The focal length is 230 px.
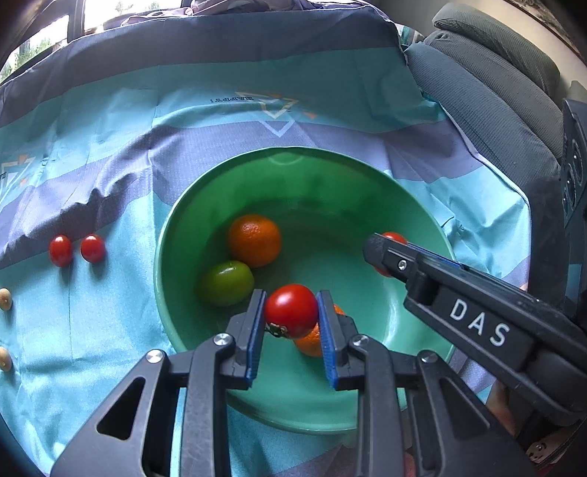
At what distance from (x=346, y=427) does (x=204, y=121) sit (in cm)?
39.7

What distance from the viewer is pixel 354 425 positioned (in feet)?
0.234

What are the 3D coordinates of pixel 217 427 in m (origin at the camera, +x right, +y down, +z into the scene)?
(-0.020, 0.048, 0.041)

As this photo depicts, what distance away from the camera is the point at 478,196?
36.6cm

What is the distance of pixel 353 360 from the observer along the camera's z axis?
0.071 metres

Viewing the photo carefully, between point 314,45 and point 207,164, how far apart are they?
0.420m

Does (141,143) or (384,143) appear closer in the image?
(141,143)

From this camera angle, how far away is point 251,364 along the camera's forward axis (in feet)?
0.235

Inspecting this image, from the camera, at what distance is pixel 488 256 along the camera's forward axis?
324 mm

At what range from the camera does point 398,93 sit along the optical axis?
44.0cm

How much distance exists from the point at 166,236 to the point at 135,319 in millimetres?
90

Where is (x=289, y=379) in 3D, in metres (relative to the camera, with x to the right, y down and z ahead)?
(-0.003, 0.104, 0.145)

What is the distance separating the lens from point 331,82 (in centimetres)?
44.5

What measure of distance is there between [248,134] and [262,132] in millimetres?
24

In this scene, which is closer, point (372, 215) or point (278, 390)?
point (278, 390)

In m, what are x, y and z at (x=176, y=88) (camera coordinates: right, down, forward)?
(-0.242, -0.311, 0.348)

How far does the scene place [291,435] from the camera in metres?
0.116

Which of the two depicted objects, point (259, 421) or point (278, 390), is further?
point (278, 390)

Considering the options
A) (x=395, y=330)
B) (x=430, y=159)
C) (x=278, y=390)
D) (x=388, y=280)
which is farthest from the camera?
(x=430, y=159)

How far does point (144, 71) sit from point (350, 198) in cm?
49.0

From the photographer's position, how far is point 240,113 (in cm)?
34.8

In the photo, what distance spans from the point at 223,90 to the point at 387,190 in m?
0.407

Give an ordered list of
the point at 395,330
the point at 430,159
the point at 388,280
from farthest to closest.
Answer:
the point at 430,159
the point at 388,280
the point at 395,330
